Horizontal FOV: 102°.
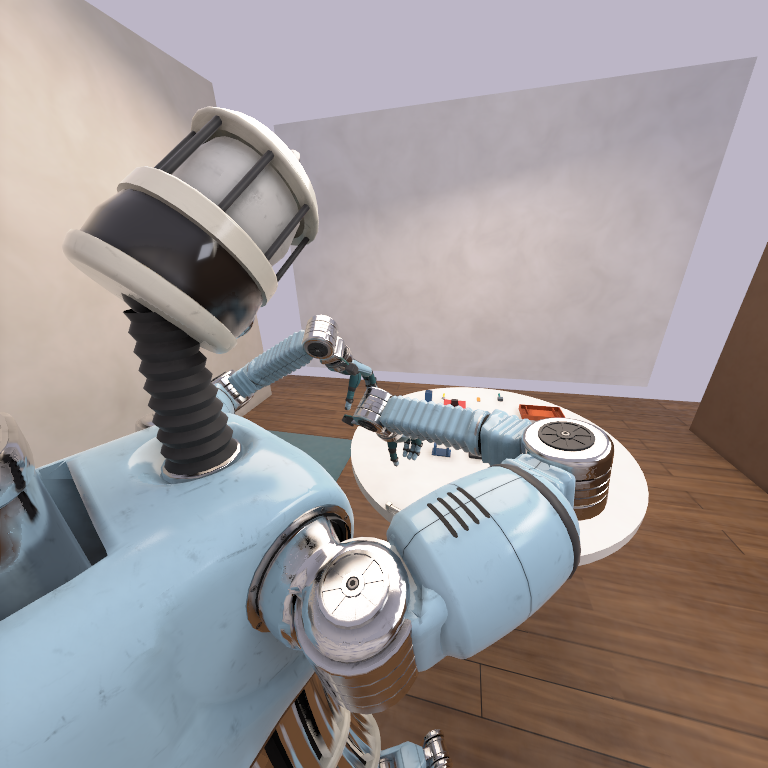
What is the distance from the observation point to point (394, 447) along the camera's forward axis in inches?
27.21

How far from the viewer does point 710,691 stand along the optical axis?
1.001 meters

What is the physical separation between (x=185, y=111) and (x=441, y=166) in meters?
2.002

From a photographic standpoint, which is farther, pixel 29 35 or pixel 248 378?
pixel 29 35

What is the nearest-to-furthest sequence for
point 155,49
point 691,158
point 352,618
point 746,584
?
1. point 352,618
2. point 746,584
3. point 155,49
4. point 691,158

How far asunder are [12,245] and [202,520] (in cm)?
191.8

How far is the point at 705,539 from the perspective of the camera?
151.0 cm

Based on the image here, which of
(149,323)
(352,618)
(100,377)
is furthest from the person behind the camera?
(100,377)

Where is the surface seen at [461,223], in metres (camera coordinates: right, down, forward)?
(0.741, -1.534, 2.954)

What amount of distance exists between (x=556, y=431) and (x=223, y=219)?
39.8 centimetres

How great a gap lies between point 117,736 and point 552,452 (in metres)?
0.404

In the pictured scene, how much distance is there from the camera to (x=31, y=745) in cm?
16.3

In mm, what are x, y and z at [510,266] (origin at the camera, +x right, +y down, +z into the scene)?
(1227, -1139, 2997)

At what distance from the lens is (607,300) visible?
2.915 metres

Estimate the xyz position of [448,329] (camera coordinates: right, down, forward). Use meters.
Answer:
(0.704, -0.595, 3.376)

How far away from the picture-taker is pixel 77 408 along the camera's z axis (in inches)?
62.17

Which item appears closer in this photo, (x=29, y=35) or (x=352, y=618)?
(x=352, y=618)

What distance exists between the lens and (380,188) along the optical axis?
300.1 centimetres

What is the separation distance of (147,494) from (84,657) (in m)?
0.111

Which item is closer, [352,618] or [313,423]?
[352,618]

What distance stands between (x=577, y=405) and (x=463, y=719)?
2.534m

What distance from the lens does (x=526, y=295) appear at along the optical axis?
10.048ft

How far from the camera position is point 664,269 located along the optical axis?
107.15 inches
